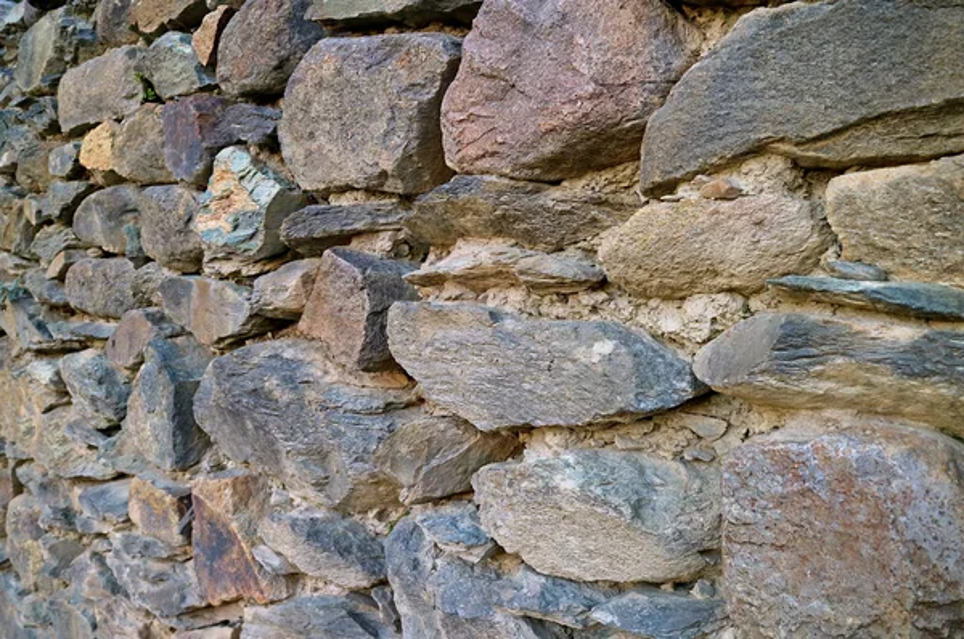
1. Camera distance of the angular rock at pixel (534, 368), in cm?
145
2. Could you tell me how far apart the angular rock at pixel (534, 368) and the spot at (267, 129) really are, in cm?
64
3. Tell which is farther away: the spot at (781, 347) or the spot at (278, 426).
spot at (278, 426)
